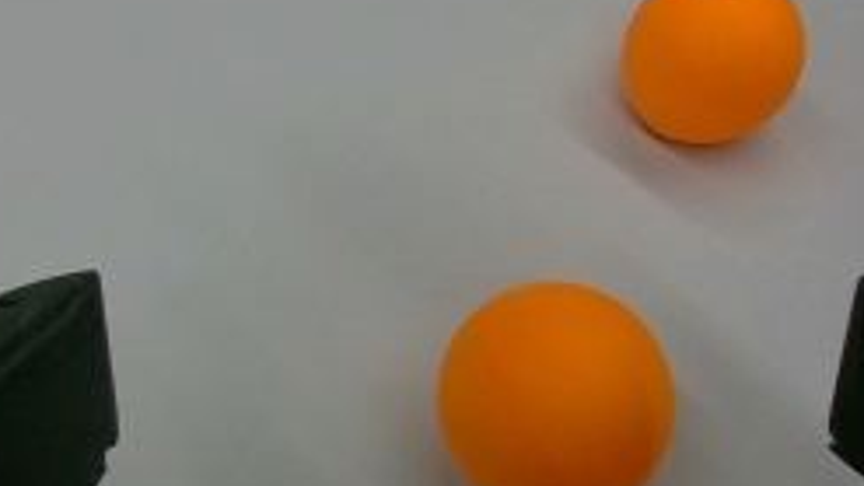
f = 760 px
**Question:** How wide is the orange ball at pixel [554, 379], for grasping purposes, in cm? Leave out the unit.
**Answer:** 3.7

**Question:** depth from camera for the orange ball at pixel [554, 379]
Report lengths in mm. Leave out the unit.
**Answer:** 116

